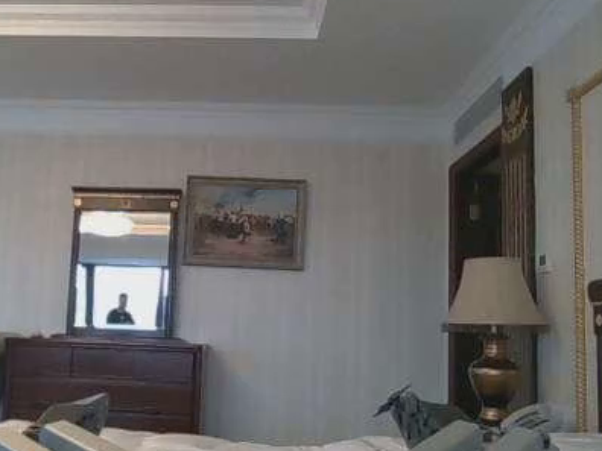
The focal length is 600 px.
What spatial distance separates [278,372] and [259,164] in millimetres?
1426

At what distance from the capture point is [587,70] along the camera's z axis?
2.605 metres

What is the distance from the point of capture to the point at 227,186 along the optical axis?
410.7cm

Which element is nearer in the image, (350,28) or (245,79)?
(350,28)

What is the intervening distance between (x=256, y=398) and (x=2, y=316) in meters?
1.815

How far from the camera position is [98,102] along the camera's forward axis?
4080mm

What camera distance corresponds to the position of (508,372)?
2.647 metres

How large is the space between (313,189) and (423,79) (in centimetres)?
97.2

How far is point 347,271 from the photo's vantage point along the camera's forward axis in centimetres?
408.0

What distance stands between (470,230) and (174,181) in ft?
6.542

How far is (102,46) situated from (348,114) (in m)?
1.749

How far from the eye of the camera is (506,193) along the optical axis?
325.5 centimetres

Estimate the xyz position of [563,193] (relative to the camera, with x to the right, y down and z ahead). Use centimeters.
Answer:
(111.4, -13.0, 273.1)

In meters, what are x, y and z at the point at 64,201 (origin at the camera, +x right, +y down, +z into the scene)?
(-1.640, -0.173, 3.983)

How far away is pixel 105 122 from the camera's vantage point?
4.111 metres

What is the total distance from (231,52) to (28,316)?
2193 mm

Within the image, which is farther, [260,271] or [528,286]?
[260,271]

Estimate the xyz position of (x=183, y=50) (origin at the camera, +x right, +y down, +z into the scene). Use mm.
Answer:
(-676, -993, 3403)

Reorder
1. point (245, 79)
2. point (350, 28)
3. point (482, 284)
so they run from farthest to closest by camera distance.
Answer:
1. point (245, 79)
2. point (350, 28)
3. point (482, 284)

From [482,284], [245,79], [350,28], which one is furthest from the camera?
[245,79]

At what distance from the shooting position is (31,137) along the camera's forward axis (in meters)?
4.043

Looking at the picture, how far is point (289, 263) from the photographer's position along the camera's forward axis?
405.1 cm

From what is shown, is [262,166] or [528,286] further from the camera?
[262,166]
